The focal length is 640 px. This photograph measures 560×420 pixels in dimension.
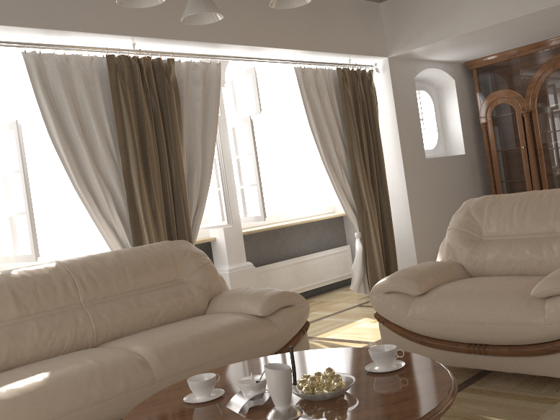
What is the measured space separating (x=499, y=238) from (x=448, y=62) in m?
4.00

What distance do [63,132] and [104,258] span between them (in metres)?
1.09

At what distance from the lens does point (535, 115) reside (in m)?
6.78

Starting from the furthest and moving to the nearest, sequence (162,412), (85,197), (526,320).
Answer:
(85,197) → (526,320) → (162,412)

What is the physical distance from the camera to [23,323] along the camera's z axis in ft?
10.3

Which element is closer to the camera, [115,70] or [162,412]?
[162,412]

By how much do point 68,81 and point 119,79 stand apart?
0.33 metres

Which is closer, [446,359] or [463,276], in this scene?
[446,359]

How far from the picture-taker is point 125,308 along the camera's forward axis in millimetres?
3450

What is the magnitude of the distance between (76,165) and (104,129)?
0.34m

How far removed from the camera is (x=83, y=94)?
430cm

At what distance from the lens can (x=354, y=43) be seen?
6.01 meters

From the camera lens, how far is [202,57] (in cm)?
499

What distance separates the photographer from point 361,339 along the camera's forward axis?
448 centimetres

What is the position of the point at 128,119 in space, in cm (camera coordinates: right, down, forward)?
(-103, -62, 439)

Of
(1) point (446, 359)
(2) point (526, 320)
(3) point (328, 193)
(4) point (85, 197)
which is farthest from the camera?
(3) point (328, 193)

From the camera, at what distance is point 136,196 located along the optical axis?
4426 mm

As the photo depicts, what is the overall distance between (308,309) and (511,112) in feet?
14.6

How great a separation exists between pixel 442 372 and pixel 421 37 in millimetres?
4489

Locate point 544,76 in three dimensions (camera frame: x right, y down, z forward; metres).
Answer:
(2.81, -1.42, 6.65)

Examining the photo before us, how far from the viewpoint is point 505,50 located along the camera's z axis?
22.4 ft

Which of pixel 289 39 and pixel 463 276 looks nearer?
pixel 463 276

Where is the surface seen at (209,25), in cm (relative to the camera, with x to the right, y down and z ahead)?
(-54, -140, 484)
